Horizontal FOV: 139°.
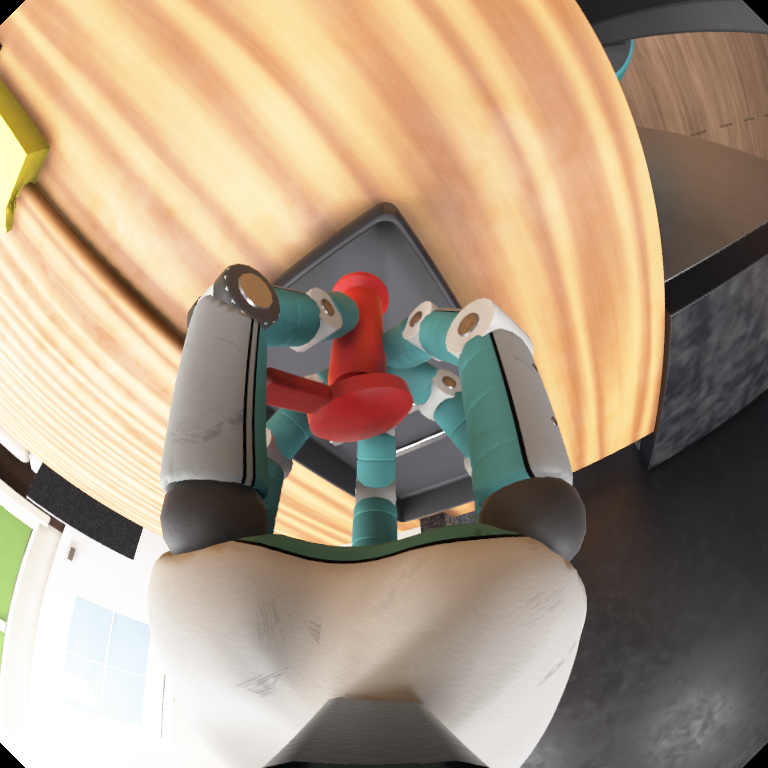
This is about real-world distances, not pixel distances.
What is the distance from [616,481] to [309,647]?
708 mm

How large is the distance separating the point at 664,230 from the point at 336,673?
552 mm

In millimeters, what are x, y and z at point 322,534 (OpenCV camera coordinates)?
(-127, 312, 597)

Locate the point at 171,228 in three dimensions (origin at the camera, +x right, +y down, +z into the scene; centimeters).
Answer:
(-16.7, -12.2, 18.9)

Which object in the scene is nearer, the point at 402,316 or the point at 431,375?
the point at 431,375

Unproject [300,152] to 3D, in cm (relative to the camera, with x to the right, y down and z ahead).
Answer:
(-5.5, -15.2, 16.4)

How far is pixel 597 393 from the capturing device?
32.6 cm

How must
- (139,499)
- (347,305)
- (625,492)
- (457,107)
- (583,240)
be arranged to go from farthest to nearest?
(139,499) → (625,492) → (583,240) → (457,107) → (347,305)

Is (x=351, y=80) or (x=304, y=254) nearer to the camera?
(x=351, y=80)

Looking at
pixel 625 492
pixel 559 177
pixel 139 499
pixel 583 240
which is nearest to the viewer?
pixel 559 177

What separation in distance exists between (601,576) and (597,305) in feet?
1.679

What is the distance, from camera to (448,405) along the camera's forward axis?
12.3cm

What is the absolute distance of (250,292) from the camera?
65mm

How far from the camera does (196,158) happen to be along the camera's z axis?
15.5 centimetres

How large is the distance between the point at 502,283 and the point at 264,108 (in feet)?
0.721

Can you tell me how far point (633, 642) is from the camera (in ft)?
0.963

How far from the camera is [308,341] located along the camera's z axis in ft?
0.312

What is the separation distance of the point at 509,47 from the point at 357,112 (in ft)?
0.375

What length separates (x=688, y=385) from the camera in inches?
12.15

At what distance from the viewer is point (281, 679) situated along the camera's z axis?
0.026 m

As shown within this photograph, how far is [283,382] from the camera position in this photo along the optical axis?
7.7 centimetres

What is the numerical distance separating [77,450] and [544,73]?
0.859 m
